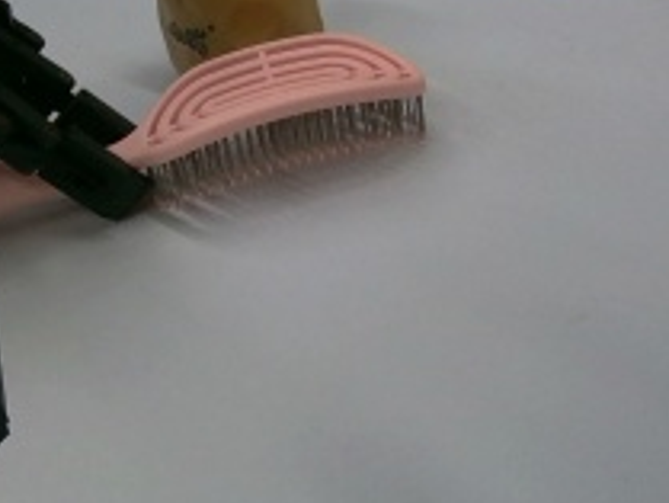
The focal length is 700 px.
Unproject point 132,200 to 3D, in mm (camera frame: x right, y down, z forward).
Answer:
(-80, -20, 270)

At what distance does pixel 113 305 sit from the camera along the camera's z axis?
0.24m

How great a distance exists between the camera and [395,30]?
0.38 meters

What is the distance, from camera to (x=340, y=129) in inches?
11.55

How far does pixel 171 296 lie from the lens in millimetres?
240

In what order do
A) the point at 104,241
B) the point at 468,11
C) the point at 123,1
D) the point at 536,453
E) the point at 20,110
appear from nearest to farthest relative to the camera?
the point at 536,453 < the point at 20,110 < the point at 104,241 < the point at 468,11 < the point at 123,1

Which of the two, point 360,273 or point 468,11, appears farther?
point 468,11

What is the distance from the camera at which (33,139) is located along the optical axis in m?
0.24

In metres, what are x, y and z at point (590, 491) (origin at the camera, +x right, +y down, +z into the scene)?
(0.059, 0.056, 0.168)

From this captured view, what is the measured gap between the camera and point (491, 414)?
0.19 m

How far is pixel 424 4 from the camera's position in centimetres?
39.6

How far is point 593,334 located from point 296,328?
87 mm

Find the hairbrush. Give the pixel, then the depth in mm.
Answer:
[286, 88], 274 mm

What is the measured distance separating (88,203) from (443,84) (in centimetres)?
16.8

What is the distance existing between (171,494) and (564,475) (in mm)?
99

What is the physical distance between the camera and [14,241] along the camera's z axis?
0.907 feet

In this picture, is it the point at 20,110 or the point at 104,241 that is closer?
the point at 20,110

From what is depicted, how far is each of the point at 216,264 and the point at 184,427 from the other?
0.07m
